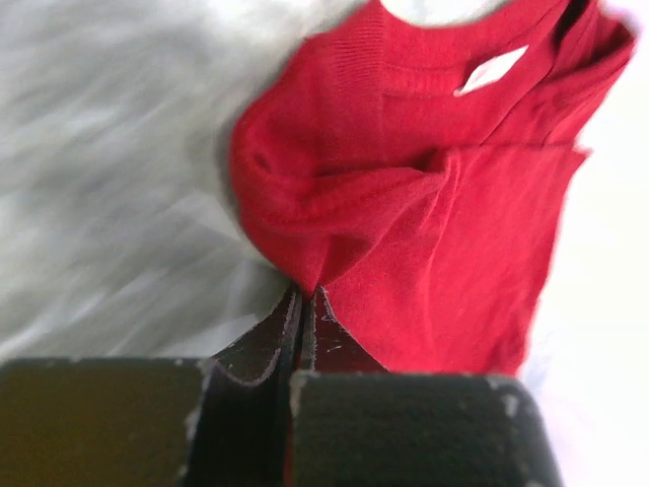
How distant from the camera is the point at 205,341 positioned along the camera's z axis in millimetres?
131

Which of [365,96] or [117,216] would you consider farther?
[365,96]

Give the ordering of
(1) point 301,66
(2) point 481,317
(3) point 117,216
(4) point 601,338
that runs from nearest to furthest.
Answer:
(3) point 117,216, (1) point 301,66, (2) point 481,317, (4) point 601,338

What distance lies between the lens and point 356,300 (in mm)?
174

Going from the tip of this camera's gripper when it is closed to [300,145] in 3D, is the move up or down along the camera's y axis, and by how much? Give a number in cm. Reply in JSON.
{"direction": "up", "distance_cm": 5.1}

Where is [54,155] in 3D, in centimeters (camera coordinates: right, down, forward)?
(-5.8, -1.9, 8.4)

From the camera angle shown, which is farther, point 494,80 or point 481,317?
point 481,317

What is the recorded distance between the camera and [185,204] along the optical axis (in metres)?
0.11

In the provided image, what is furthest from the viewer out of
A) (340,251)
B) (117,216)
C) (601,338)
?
(601,338)

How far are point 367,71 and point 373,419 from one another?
12.6cm

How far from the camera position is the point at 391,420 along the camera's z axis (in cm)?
3.1

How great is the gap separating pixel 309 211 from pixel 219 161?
3.7cm

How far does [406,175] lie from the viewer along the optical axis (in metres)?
0.16

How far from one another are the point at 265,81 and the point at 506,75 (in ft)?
0.46

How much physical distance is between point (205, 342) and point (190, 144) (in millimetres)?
64

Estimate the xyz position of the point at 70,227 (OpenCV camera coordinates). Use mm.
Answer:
(-59, -4, 92)

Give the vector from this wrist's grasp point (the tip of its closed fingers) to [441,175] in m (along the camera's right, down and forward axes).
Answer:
(0.058, -0.049, 0.024)

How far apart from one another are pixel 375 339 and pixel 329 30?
135mm

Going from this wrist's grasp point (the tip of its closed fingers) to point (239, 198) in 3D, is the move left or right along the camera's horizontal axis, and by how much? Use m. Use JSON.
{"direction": "left", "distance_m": 0.019}

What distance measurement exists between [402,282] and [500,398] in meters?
0.16

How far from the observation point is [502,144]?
8.69 inches

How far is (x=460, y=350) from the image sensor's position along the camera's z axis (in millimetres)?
286

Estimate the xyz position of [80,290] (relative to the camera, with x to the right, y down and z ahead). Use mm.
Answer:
(-60, 11, 98)

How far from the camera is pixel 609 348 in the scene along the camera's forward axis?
57.6cm

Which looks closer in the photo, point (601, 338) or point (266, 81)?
point (266, 81)

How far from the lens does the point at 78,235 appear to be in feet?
0.31

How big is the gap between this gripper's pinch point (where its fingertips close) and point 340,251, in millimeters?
20
